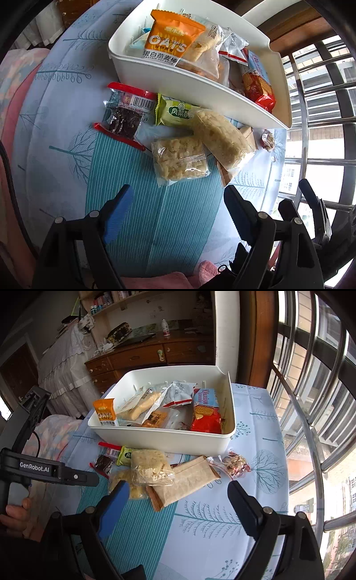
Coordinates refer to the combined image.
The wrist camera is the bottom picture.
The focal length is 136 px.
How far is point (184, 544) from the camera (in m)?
0.19
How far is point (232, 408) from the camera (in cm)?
23.2
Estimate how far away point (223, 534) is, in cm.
18.6
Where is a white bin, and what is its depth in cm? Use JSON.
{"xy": [160, 437], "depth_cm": 23.6}
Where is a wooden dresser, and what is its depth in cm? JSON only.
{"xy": [144, 355], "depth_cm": 79.5}
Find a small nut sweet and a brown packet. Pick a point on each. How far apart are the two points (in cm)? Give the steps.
Small nut sweet: at (236, 465), depth ~ 21.8 cm
Brown packet: at (189, 482), depth ~ 22.7 cm
Difference in the image plane ~ 8.5 cm
Depth difference = 22.7 - 21.8 = 0.9 cm
Total distance = sqrt(difference in the image plane**2 + depth difference**2) = sqrt(8.5**2 + 0.9**2) = 8.5 cm
